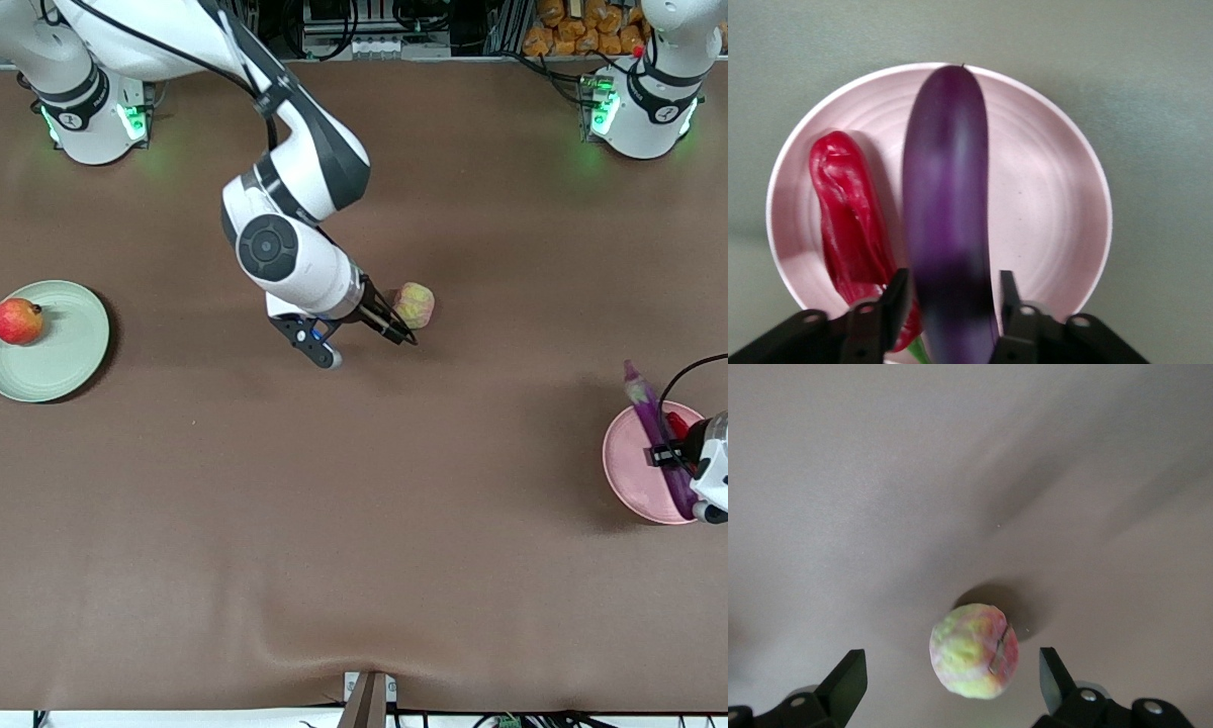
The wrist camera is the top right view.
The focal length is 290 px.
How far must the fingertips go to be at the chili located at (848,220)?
approx. 7.1 cm
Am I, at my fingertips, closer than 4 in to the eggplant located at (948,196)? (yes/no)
yes
